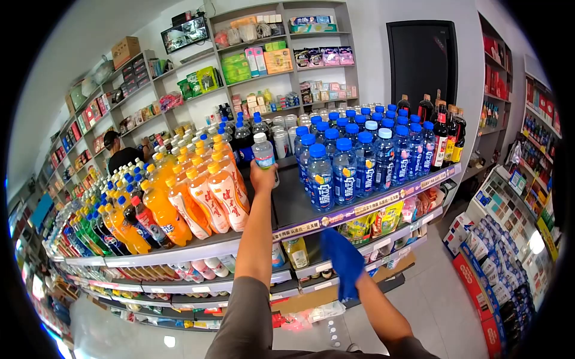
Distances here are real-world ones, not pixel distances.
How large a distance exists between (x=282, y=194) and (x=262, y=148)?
0.581 feet

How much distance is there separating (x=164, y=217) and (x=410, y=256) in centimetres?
153.5

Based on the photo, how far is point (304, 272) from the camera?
2.344ft

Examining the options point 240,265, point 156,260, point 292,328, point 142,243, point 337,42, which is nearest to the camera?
point 240,265

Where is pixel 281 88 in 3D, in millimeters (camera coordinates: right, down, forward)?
(-62, -1117, 1908)

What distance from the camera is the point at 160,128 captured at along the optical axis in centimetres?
184.1

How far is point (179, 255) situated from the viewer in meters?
0.567

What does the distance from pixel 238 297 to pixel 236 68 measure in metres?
1.821

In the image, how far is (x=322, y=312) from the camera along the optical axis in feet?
3.671

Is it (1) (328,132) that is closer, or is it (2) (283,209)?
(1) (328,132)

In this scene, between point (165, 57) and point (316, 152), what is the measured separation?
2.059 metres

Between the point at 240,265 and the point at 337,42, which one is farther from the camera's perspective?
the point at 337,42

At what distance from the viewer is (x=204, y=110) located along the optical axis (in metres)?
1.788

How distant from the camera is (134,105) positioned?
147.5 centimetres

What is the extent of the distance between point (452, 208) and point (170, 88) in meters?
3.599

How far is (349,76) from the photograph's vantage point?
1834 mm

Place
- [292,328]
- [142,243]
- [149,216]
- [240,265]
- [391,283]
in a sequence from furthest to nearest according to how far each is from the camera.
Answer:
[391,283] → [292,328] → [142,243] → [149,216] → [240,265]

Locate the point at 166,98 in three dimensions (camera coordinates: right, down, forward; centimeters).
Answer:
(-119.7, -87.0, 139.0)

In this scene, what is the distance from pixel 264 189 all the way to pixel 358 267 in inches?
12.62

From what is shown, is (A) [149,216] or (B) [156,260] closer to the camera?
(A) [149,216]

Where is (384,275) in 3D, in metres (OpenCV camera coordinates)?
(0.680, 0.629, 1.041)

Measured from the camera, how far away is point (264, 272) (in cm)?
36.4

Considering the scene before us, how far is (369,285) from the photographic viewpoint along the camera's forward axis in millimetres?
354
